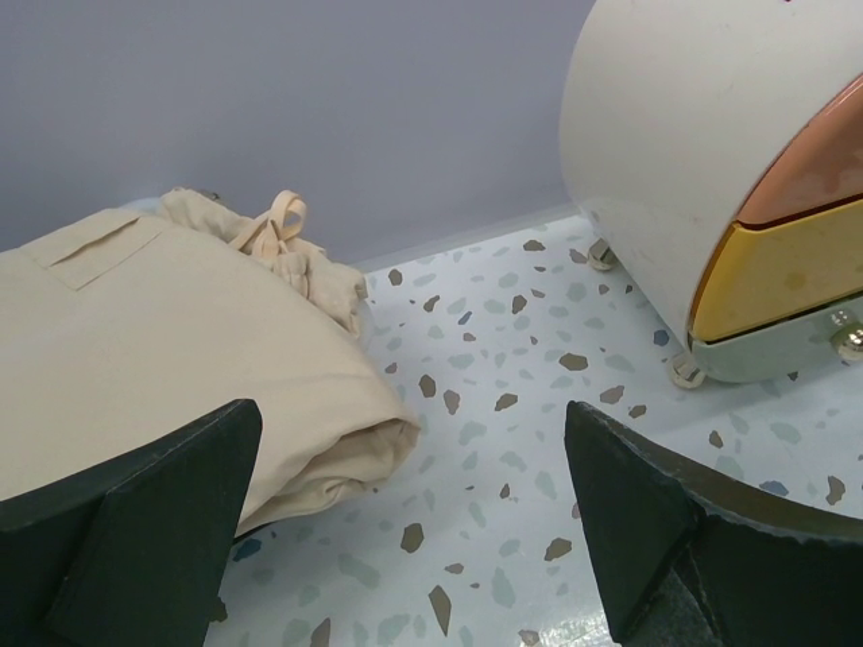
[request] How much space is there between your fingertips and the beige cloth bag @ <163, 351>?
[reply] 18.3 cm
